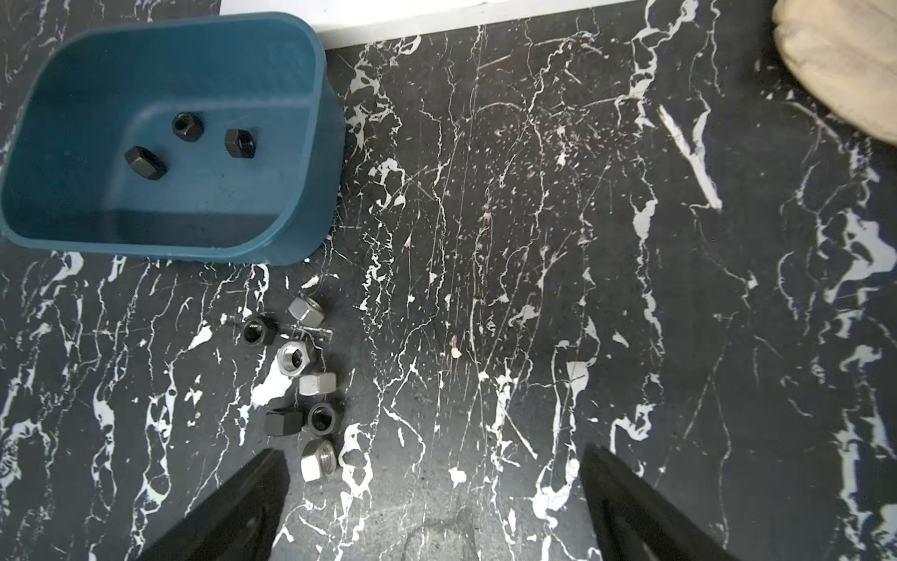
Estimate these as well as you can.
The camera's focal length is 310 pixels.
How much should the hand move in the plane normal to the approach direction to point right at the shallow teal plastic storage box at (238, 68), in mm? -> left: 177 millimetres; up: 123 millimetres
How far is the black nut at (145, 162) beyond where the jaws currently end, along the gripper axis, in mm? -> 224 millimetres
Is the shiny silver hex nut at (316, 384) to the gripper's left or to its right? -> left
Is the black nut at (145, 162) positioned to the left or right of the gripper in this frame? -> left
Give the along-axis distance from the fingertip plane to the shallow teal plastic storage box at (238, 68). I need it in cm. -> 26.3 centimetres
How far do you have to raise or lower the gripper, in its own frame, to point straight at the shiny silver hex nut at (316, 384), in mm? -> down: 65 millimetres
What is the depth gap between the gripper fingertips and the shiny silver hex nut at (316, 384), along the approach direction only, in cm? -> 10.1 centimetres
